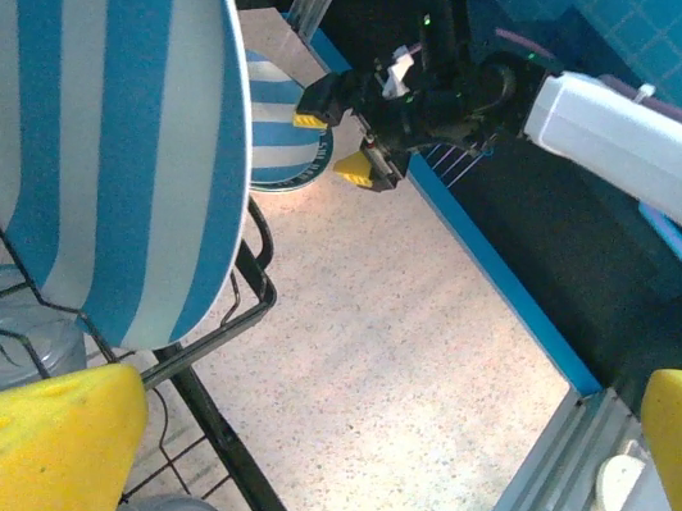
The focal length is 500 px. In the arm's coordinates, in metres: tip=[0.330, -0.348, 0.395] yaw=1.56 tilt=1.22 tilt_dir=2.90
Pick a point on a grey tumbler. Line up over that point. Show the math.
Grey tumbler: at (59, 346)
Spot straight below the gripper: below the picture
Error right in the picture ≈ -0.072 m
Error up in the picture ≈ 0.073 m
Picture right, in the arm's axes = (cos(yaw), sin(yaw)) = (cos(1.56), sin(1.56)) = (0.011, 1.000)
Picture up, in the arm's axes = (-sin(yaw), cos(yaw)) = (-1.000, 0.011)
Move = error right · picture right + error up · picture up = -0.072 · (0.011, 1.000) + 0.073 · (-1.000, 0.011) = (-0.074, -0.071) m
Target = tip + move = (0.330, -0.348) + (-0.074, -0.071) = (0.256, -0.419) m
Distance to move = √((-0.074)² + (-0.071)²) = 0.103 m
Lined up before the move (within 0.02 m)? 0.103 ≥ 0.02, so no
